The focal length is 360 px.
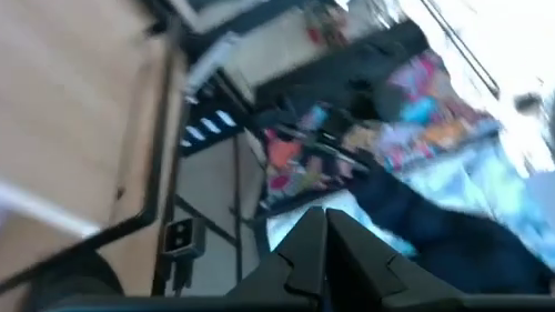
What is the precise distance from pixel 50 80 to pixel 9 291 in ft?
0.592

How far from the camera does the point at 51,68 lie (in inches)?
9.39

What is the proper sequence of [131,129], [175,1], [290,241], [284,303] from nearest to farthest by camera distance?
[284,303]
[290,241]
[131,129]
[175,1]

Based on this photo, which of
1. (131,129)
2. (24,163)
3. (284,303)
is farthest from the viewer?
(131,129)

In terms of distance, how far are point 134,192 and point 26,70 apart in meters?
0.096

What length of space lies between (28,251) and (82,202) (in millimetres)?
161

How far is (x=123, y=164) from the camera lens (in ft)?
0.851

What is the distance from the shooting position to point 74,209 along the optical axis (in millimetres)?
204

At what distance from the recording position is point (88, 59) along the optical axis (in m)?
0.279

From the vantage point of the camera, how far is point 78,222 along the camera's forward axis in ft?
0.668

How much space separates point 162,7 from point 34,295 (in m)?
0.526

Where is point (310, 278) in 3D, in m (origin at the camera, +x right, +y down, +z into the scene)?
(0.006, 0.021, 0.062)

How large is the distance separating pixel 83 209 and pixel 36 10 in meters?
0.145

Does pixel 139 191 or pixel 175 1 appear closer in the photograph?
pixel 139 191

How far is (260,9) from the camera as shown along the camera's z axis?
65.4 centimetres

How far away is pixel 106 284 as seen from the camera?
1.188 feet

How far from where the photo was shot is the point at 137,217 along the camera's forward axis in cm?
22.4

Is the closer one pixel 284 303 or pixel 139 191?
pixel 284 303

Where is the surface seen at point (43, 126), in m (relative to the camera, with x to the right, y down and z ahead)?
(-0.133, -0.017, 0.212)

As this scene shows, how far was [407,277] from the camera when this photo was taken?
0.206ft

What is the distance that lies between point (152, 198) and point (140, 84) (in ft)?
0.467

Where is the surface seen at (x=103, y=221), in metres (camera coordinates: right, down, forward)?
(-0.103, 0.039, 0.219)

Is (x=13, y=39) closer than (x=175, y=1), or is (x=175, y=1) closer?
(x=13, y=39)
